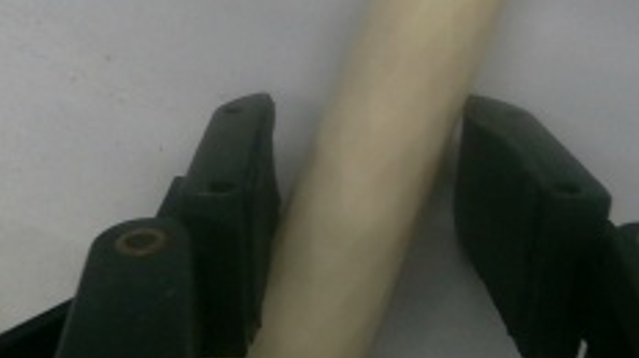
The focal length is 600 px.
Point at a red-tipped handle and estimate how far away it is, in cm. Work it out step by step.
Location: (425, 6)
Endpoints: (328, 104), (441, 148)
Apparent size = √((441 - 328)² + (148 - 104)²) = 121 px
Real size ≈ 1.8 cm
Distance = focal length × real size / apparent size = 600 × 1.8 / 121 = 8.9 cm
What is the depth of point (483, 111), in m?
0.090
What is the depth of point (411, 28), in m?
0.095
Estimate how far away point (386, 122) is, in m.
0.090
